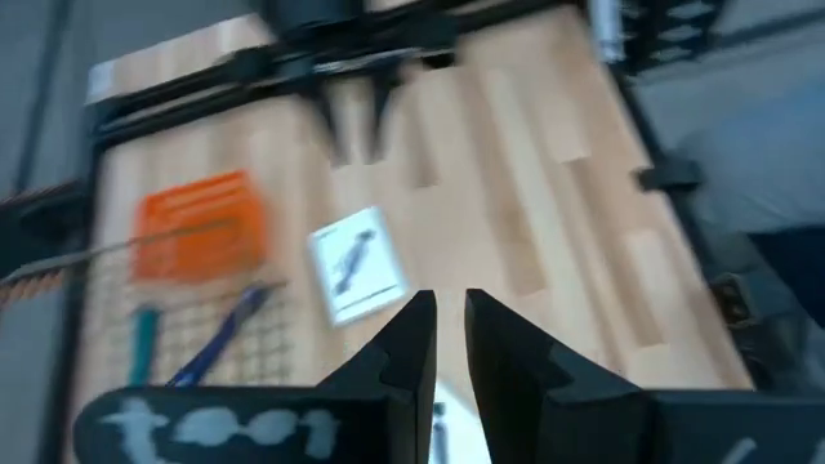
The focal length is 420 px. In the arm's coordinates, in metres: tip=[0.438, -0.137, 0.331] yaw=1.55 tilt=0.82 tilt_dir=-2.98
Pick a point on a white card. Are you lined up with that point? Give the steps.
White card: at (362, 279)
Where the gripper would land if lowered straight down: (494, 402)
Gap right in the picture ~ -0.132 m
Gap up in the picture ~ 0.127 m
Picture right, in the arm's axes = (cos(yaw), sin(yaw)) = (cos(1.55), sin(1.55)) = (0.021, 1.000)
Picture up, in the arm's axes = (-sin(yaw), cos(yaw)) = (-1.000, 0.021)
Move = gap right * picture right + gap up * picture up = -0.132 * (0.021, 1.000) + 0.127 * (-1.000, 0.021) = (-0.130, -0.129) m
Target = tip + move = (0.438, -0.137) + (-0.130, -0.129) = (0.308, -0.266) m
Distance to move = sqrt((-0.130)**2 + (-0.129)**2) = 0.183 m
Lined up (within 0.02 m)? 0.183 >= 0.02, so no
